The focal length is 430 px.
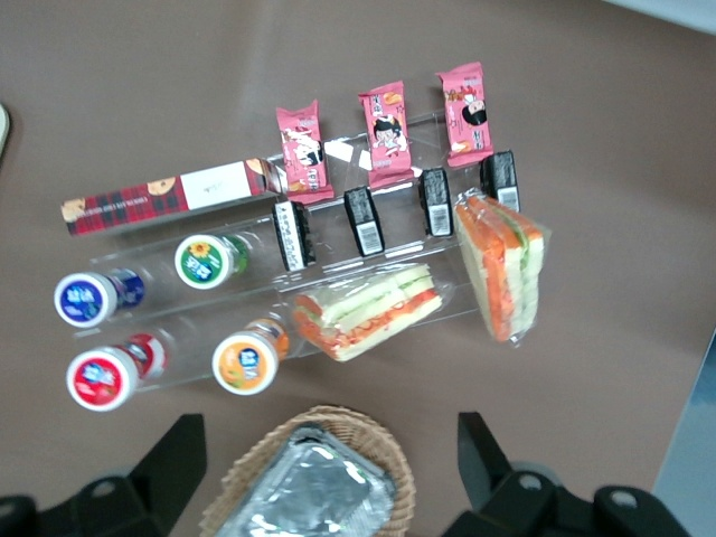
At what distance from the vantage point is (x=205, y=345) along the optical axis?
60.5 centimetres

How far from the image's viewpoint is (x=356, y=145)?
1.947 ft

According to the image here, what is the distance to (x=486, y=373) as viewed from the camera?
61.4 centimetres

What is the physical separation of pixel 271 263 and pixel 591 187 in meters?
0.457

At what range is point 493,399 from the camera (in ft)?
2.023

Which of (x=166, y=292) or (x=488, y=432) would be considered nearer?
(x=488, y=432)

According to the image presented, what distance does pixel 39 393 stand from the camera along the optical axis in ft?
2.029

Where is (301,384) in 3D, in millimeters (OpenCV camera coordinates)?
(-88, 165, 616)

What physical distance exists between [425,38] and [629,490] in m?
0.613

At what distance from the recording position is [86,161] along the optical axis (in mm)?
596

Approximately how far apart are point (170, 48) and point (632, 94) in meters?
0.639

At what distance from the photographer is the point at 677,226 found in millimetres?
600

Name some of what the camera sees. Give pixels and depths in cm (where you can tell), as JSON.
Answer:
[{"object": "foil container", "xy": [313, 493], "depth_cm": 56.1}, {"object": "wicker basket", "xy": [320, 470], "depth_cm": 55.8}, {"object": "clear display stand", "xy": [324, 229]}]

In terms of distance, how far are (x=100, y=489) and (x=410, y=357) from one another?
1.762 feet

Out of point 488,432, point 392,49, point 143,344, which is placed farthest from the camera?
point 392,49

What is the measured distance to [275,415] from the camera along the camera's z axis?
0.619 meters

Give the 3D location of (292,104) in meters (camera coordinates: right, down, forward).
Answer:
(-0.097, -0.226, 0.590)

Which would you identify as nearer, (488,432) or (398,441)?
(488,432)
